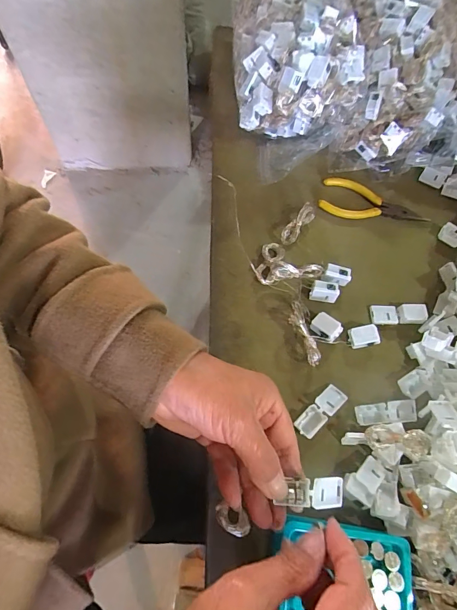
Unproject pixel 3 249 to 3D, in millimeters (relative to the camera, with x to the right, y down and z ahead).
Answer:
(-162, -40, 260)

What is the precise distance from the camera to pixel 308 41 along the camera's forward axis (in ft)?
1.20

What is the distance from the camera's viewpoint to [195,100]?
51.89 inches

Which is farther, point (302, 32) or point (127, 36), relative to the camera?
point (127, 36)

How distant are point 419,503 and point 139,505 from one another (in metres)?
0.28

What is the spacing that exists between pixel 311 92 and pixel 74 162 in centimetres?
107.0

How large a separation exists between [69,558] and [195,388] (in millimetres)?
212

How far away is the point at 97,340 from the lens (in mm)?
245

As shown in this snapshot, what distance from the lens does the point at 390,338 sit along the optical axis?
1.182ft

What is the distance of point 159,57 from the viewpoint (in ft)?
2.99

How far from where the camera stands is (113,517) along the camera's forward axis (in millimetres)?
364

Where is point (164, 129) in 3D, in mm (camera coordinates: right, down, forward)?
(-195, -533, 1099)

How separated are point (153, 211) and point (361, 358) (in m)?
1.02

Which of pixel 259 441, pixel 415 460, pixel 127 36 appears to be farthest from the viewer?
pixel 127 36

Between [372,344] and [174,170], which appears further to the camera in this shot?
[174,170]

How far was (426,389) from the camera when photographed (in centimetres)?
33.5

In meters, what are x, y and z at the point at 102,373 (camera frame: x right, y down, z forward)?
(-0.089, 0.049, 0.255)

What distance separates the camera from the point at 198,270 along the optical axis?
1.21 m

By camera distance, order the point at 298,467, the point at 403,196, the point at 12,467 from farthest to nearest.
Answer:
the point at 403,196, the point at 298,467, the point at 12,467

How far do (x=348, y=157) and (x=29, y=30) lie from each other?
0.88 m

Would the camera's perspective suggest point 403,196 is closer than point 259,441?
No

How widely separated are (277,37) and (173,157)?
0.86 meters

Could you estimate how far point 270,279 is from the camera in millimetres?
370
